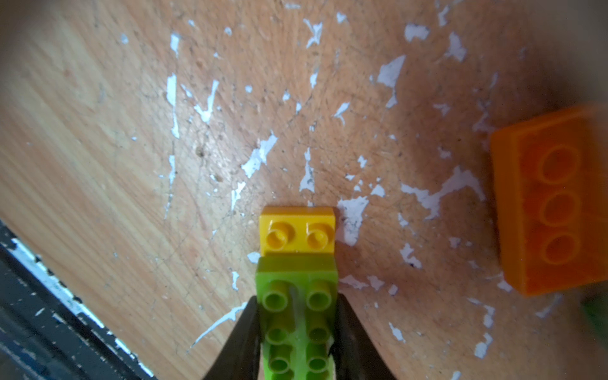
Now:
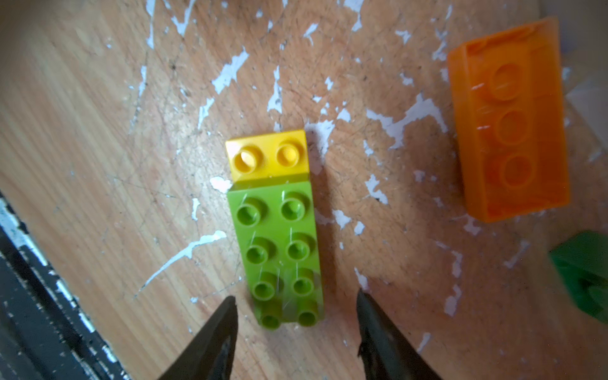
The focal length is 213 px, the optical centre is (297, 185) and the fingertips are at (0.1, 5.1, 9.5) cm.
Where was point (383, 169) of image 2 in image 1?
[418, 238]
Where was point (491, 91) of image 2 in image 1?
[539, 176]
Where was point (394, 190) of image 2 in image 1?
[428, 256]
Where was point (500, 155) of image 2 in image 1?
[543, 234]
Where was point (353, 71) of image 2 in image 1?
[388, 147]
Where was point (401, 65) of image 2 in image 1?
[439, 138]
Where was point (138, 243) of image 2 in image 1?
[185, 310]
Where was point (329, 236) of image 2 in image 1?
[364, 298]
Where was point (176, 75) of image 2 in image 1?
[205, 162]
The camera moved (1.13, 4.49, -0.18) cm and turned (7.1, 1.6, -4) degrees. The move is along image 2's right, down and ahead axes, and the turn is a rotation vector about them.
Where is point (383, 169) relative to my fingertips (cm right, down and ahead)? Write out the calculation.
In image 1: (418, 238)
Lens distortion: small
Corrected for the turn = (418, 238) rotated by (-7.1, -1.6, 4) degrees = (410, 274)
Parallax in y = 274 - 169 = 105 px
Pixels from centre = 274 - 185 = 89 px
Depth = (focal length × move down - pixels from centre × move ahead) / parallax = (213 × 4.49 - 89 × (-0.18)) / 105 = (956.37 - (-16.02)) / 105 = 972.39 / 105 = 9.3 cm
Right of the camera = (x - centre x) × depth / focal length = (383 - 297) × 9.3 / 213 = 3.8 cm
Down from the camera = (y - centre y) × depth / focal length = (169 - 185) × 9.3 / 213 = -0.7 cm
From the fingertips = (right, down, depth) - fingertips = (3.8, -0.7, 9.3) - (0.1, 5.1, 9.5) = (3.7, -5.8, -0.2) cm
Between the fingers? no
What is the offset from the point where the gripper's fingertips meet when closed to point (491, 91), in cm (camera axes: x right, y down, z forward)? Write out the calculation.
In image 1: (539, 176)
Lens distortion: small
Corrected for the turn = (539, 176) rotated by (-7.1, -1.6, 4) degrees = (527, 219)
Parallax in y = 219 - 91 = 128 px
Pixels from centre = 219 - 185 = 34 px
Depth = (focal length × move down - pixels from centre × move ahead) / parallax = (213 × 4.49 - 34 × (-0.18)) / 128 = (956.37 - (-6.12)) / 128 = 962.49 / 128 = 7.5 cm
Right of the camera ≈ 6.9 cm
Down from the camera ≈ -3.1 cm
From the fingertips = (right, down, depth) - fingertips = (6.9, -3.1, 7.5) - (0.1, 5.1, 9.5) = (6.8, -8.2, -2.0) cm
Between the fingers? no
